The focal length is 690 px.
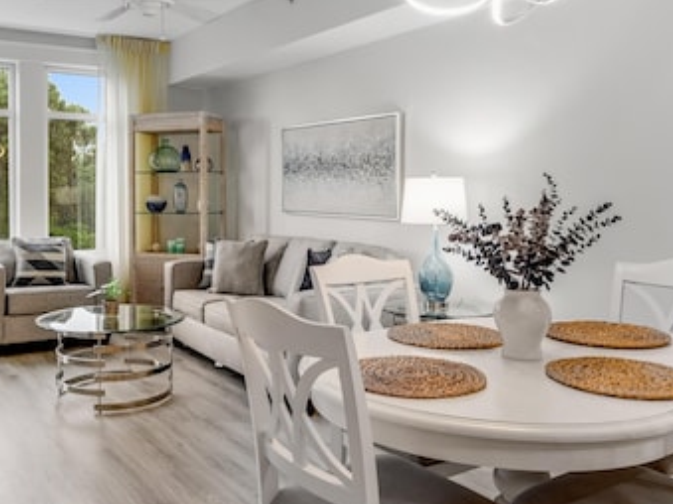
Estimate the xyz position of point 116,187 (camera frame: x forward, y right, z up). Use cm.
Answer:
(605, -200, 58)

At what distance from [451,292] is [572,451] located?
267 centimetres

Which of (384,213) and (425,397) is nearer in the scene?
(425,397)

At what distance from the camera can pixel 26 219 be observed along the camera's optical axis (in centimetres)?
577

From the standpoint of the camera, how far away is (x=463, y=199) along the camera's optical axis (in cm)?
376

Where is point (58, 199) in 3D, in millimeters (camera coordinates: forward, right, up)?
(6006, -2523, 475)

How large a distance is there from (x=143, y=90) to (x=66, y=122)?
2.51ft

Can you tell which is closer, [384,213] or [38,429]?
[38,429]

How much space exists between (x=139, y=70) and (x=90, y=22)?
784 millimetres

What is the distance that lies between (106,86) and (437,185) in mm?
3603

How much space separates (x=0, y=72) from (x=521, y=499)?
5573 mm

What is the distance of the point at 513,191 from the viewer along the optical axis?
3801mm

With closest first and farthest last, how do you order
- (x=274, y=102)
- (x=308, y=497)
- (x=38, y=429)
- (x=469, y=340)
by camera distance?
1. (x=308, y=497)
2. (x=469, y=340)
3. (x=38, y=429)
4. (x=274, y=102)

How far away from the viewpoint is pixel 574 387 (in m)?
1.75

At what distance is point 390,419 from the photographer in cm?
155

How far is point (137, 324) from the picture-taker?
13.2 feet

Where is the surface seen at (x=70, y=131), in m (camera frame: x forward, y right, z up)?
(6.04, -2.44, 1.10)

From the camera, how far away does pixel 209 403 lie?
401cm

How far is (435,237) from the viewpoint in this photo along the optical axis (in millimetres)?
3935

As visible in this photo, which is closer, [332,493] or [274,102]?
[332,493]

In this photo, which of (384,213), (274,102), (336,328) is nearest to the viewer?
(336,328)

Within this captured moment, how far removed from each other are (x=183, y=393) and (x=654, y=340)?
276 cm

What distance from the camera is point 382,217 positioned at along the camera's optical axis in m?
4.66
